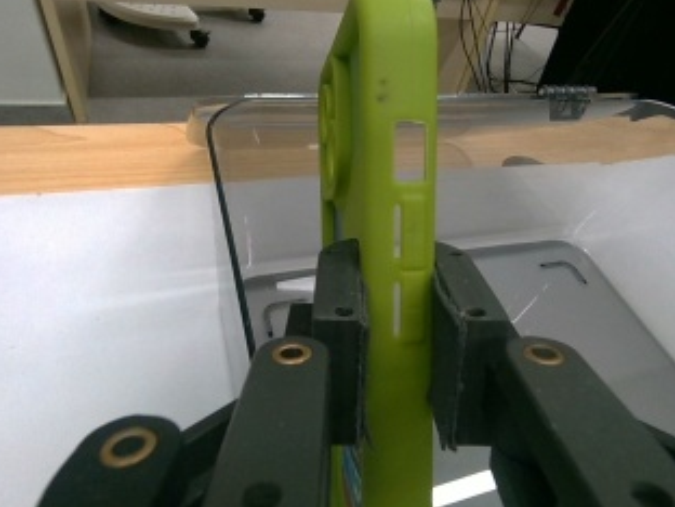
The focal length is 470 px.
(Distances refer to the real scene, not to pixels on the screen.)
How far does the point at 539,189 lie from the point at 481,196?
38mm

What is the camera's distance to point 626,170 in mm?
254

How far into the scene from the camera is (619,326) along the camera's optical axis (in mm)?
255

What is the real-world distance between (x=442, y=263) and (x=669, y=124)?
0.671 ft

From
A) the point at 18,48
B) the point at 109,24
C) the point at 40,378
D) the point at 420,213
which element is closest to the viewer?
the point at 420,213

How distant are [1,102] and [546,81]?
5.030 feet

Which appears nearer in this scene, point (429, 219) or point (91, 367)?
point (429, 219)

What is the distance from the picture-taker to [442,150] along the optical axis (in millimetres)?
218

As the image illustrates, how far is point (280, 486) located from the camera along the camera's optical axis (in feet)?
0.164

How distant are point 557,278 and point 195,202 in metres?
0.215

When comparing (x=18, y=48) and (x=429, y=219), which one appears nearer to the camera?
(x=429, y=219)

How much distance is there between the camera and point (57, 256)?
228 mm

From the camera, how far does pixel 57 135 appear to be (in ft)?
1.051

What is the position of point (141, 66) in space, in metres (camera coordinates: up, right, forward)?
(0.629, -0.657, 1.568)

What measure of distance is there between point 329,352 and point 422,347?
2.3cm

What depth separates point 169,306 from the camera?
8.63 inches

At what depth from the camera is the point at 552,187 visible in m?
0.265

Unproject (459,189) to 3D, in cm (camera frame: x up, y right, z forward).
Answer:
(3.3, 6.4, 24.5)

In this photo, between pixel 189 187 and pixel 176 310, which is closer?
pixel 176 310

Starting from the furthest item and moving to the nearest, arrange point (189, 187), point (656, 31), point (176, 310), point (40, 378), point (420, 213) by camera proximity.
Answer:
1. point (656, 31)
2. point (189, 187)
3. point (176, 310)
4. point (40, 378)
5. point (420, 213)

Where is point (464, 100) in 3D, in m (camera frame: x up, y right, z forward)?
(0.065, 0.054, 0.199)

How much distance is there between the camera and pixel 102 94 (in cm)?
142.3

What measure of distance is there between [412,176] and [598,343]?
0.207m
